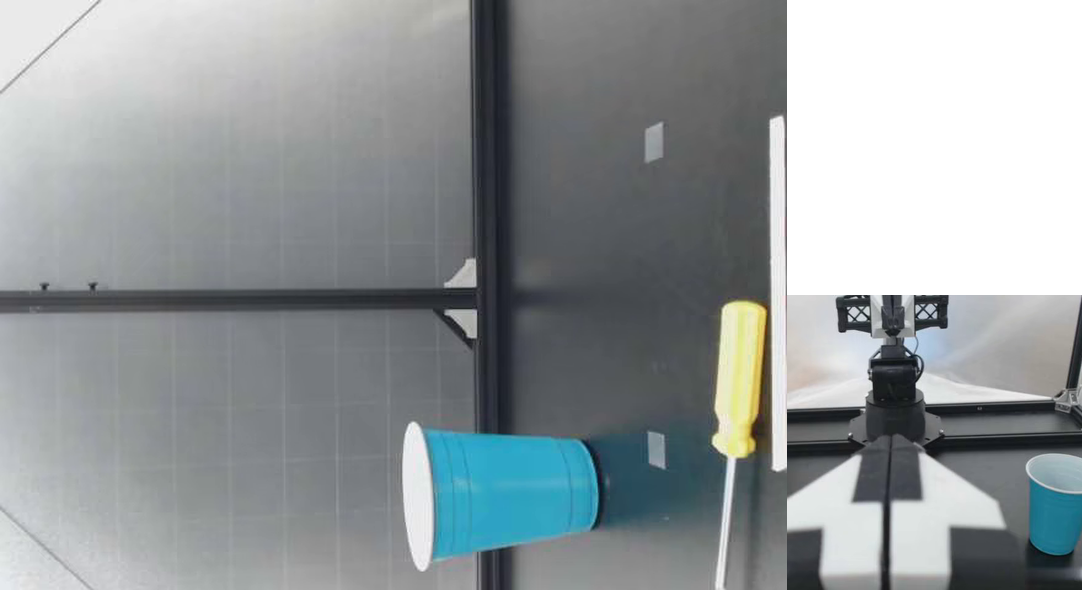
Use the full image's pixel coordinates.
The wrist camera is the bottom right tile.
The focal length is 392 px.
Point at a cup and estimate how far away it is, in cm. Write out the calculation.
Position in the image: (1056, 504)
Opposite edges: (1054, 453), (1054, 555)
Size in the image = 555 - 453 = 102 px
Actual size: about 14.0 cm
Depth = focal length * actual size / size in the image = 392 * 14.0 / 102 = 53.8 cm
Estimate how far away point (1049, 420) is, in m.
0.941
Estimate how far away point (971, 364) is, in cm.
101.8
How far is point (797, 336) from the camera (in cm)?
93.1
